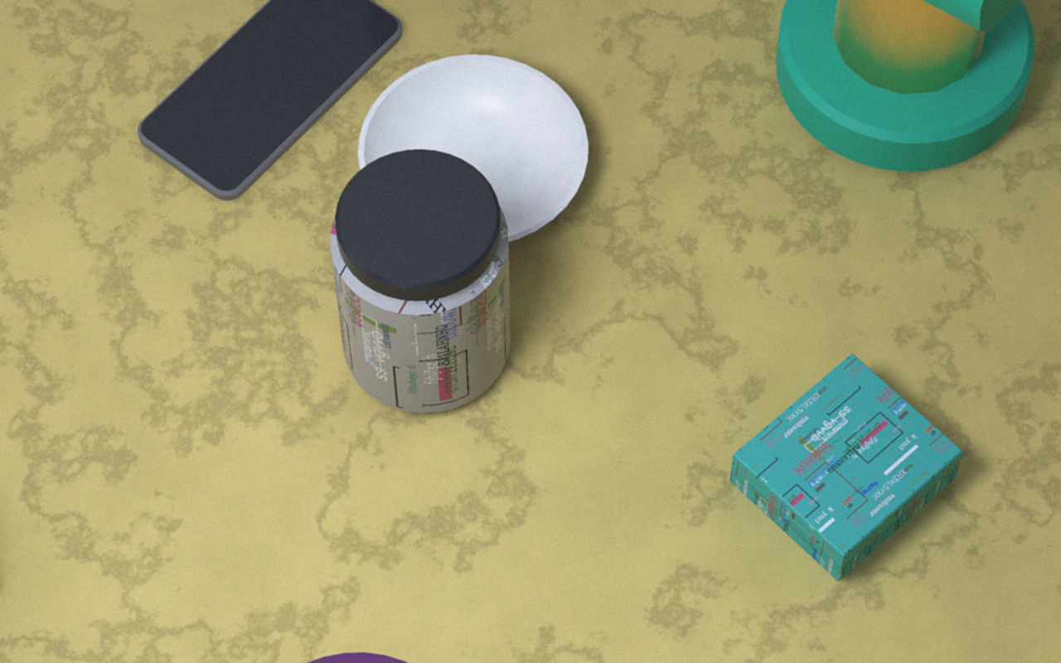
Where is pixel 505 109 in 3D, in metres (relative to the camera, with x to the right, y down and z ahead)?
(-0.014, -0.119, 1.530)

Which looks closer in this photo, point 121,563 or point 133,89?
point 121,563

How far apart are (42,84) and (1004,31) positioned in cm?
51.9

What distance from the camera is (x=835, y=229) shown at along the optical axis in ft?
4.92

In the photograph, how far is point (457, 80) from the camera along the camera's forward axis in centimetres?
152.9

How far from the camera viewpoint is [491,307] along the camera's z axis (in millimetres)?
1383

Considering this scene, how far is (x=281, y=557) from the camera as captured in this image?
140.6 centimetres

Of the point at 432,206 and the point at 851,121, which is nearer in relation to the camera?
the point at 432,206

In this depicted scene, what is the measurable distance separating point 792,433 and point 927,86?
216 millimetres

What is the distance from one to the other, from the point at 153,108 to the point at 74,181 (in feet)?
0.19

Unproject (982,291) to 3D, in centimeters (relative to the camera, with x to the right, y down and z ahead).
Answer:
(23.5, -2.1, 148.1)

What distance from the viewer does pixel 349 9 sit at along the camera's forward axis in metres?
1.56

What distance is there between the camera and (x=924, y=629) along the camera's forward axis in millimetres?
1386

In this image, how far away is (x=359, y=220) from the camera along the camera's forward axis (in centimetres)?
135.7

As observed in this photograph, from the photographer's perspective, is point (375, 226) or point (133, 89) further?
point (133, 89)

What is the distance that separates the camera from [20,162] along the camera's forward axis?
1523mm

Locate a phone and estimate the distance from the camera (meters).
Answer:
[266,89], 1.536 meters

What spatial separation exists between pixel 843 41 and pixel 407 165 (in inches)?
10.58

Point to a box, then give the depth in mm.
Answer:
(845, 467), 1396 mm
